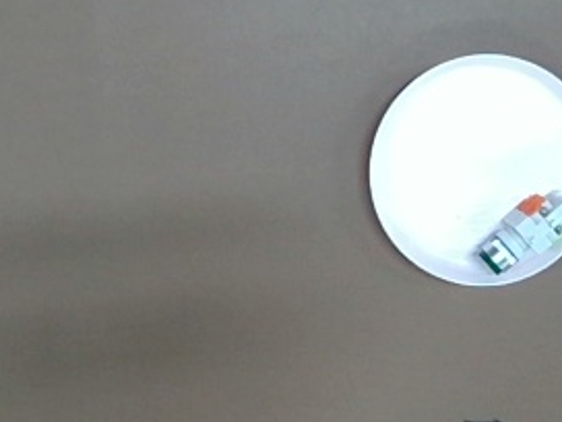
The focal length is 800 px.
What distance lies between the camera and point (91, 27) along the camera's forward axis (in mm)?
631

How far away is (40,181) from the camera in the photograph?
0.650 m

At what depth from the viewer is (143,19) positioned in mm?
630

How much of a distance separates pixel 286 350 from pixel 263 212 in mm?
117

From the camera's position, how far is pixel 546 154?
25.25 inches

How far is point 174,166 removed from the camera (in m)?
0.649

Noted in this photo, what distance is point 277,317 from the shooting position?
26.35 inches

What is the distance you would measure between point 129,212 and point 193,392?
159 mm

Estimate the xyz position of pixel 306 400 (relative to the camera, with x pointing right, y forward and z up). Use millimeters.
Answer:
(21, 681, -157)

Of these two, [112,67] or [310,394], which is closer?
[112,67]

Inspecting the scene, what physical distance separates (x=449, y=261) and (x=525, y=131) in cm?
12.1

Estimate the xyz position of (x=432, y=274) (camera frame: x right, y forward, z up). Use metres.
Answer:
(0.124, 0.662, -0.051)

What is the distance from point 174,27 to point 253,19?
0.207 ft

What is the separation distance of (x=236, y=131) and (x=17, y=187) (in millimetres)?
184

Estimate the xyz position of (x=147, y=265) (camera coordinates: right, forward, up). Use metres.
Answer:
(-0.109, 0.662, -0.044)

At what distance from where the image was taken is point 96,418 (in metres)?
0.682

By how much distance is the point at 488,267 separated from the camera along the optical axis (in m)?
0.651

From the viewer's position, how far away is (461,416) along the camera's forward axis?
2.244 ft

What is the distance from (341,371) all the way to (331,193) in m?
0.149
